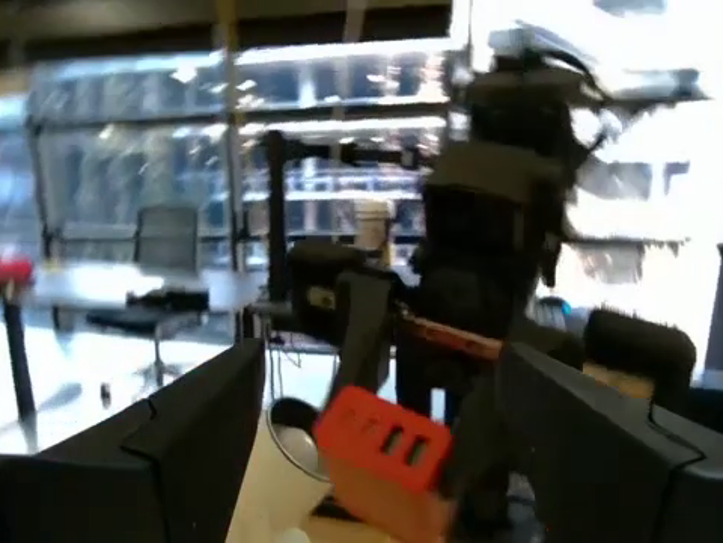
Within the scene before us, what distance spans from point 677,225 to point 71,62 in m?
4.255

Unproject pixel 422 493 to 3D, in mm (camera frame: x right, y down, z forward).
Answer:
(20, 74, 163)

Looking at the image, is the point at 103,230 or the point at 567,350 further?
the point at 103,230

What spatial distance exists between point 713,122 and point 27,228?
482.9 centimetres

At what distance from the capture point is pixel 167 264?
3.003 metres

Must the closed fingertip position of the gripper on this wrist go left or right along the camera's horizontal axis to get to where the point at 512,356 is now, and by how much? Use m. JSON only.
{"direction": "right", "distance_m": 0.027}

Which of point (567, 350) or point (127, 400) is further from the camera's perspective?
point (127, 400)

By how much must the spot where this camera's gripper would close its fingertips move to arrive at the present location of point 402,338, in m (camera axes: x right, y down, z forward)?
(0.018, 0.015, 0.149)

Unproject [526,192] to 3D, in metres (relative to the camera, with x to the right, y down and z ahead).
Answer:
(0.069, -0.033, 0.208)

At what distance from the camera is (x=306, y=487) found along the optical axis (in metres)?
0.469

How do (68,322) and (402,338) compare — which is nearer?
(402,338)

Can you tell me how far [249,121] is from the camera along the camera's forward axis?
10.885 ft

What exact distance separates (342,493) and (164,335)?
8.970ft

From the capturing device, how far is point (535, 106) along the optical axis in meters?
0.252

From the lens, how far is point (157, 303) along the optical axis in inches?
74.42

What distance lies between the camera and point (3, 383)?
9.506ft

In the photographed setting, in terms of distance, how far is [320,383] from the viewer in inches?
100.15

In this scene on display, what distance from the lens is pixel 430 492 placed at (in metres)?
0.165

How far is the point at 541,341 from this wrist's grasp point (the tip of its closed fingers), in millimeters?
112

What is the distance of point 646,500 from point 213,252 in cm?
364.2

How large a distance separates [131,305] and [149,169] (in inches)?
74.88

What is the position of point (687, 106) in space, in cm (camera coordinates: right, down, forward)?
(198.2, -100.5, 306.6)

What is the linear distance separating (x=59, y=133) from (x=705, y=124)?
4.363 metres

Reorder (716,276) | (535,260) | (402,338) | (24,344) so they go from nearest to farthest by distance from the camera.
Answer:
(535,260)
(402,338)
(24,344)
(716,276)

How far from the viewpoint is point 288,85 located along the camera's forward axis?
3240mm

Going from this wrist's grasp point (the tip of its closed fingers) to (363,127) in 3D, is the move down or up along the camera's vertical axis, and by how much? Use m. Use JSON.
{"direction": "up", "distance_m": 0.965}

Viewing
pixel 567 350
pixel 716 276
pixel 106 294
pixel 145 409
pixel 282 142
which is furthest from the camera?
pixel 716 276
